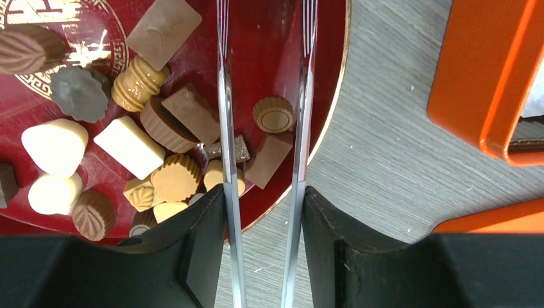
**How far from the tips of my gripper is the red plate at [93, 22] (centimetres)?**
12.7 cm.

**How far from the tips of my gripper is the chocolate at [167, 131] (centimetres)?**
6.2 cm.

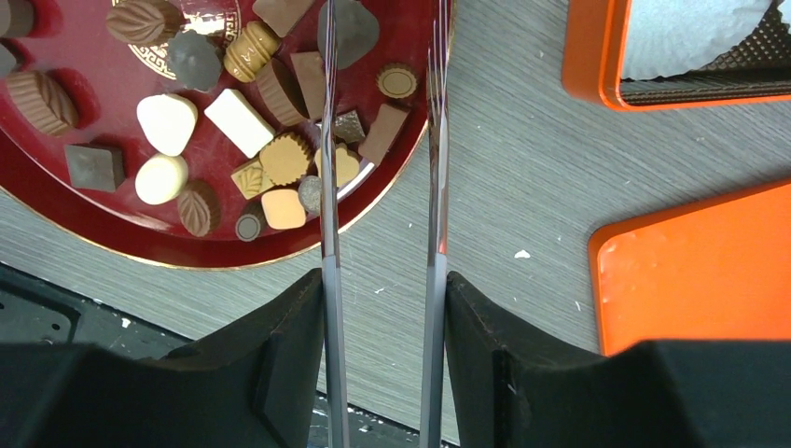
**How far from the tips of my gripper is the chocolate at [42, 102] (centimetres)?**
22.3 cm.

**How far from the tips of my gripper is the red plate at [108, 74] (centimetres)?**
21.6 cm.

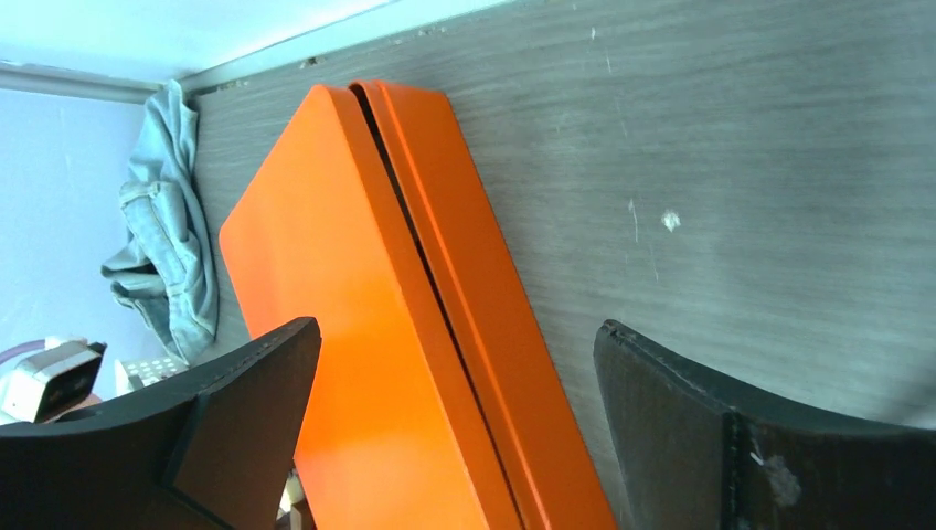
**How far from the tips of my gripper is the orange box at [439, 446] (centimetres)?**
9.4 cm.

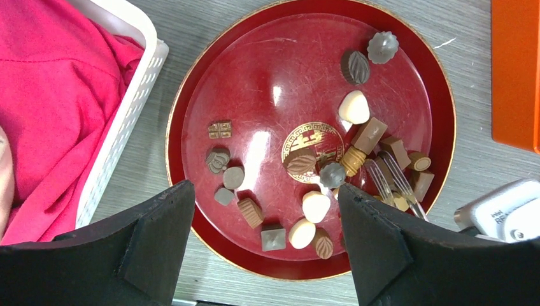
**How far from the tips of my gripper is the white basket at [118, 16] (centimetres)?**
14.5 cm.

